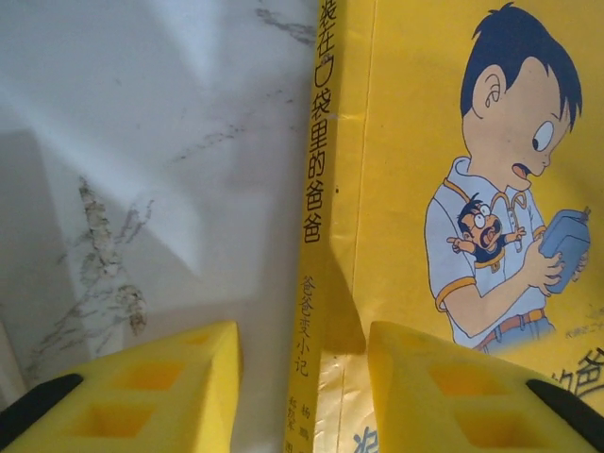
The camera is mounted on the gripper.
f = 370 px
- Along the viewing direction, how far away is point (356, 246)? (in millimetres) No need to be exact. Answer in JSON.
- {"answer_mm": 89}
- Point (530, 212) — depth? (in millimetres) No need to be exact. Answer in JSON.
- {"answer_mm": 113}
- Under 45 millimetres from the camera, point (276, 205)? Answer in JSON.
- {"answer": false}
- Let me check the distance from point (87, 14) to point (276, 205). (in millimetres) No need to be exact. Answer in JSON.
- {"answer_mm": 56}
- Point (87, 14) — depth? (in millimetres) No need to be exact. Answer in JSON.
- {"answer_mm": 74}
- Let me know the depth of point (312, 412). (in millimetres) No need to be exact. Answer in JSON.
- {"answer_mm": 89}
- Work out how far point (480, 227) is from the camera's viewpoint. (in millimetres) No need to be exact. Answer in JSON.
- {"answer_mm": 105}
